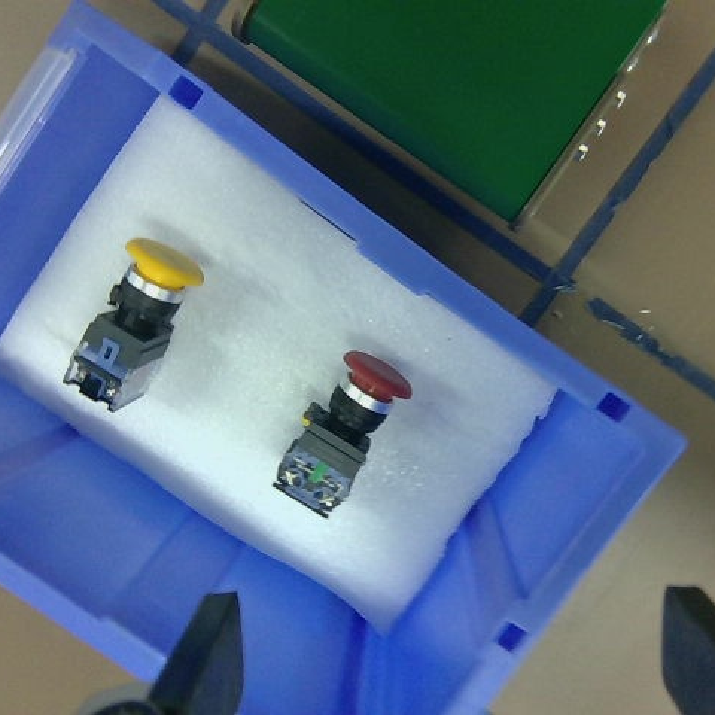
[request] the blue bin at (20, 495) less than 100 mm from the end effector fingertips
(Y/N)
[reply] N
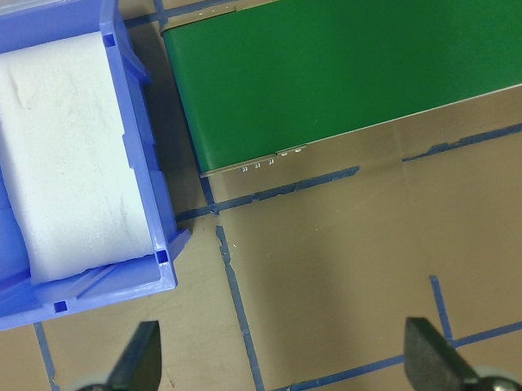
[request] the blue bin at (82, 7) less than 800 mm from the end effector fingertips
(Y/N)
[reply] Y
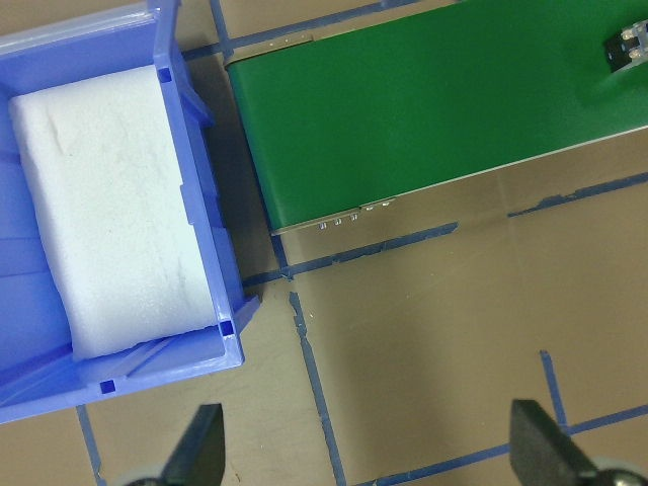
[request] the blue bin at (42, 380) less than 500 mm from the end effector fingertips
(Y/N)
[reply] Y
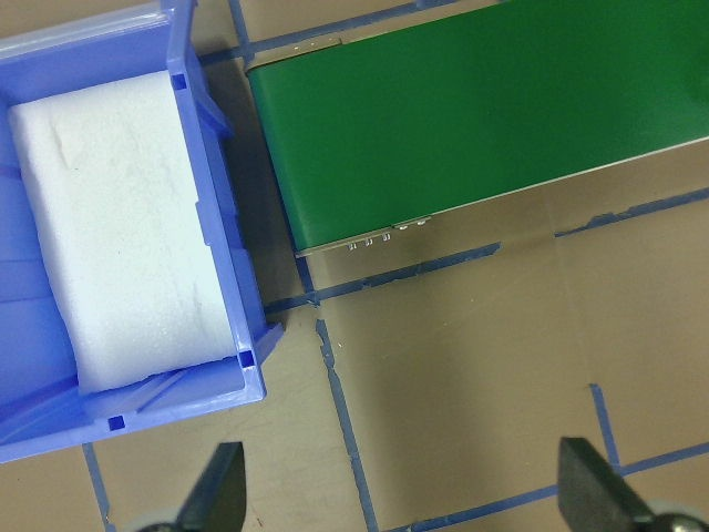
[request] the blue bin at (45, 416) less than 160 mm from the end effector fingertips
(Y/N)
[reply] N
